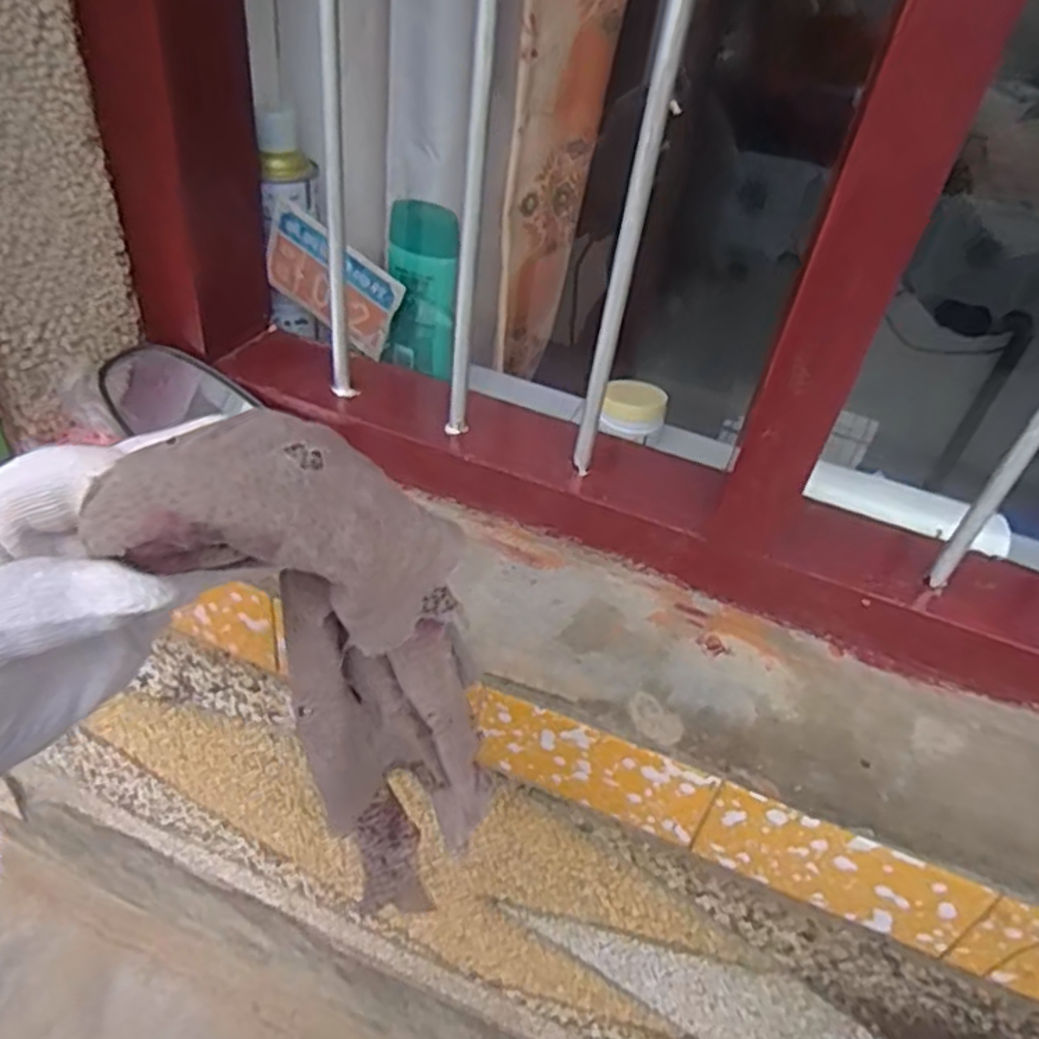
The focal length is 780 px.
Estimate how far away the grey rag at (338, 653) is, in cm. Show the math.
Opposite edges: (92, 483), (427, 908)
Physical span ≈ 23.3 cm
Span in pixels = √((427 − 92)² + (908 − 483)²) = 541 px
Depth = focal length × physical span ÷ span in pixels = 780 × 23.3 ÷ 541 = 33.6 cm
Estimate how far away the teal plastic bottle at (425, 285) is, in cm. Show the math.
Opposite edges: (426, 201), (416, 371)
Physical span ≈ 13.7 cm
Span in pixels = √((426 − 416)² + (371 − 201)²) = 170 px
Depth = focal length × physical span ÷ span in pixels = 780 × 13.7 ÷ 170 = 62.9 cm
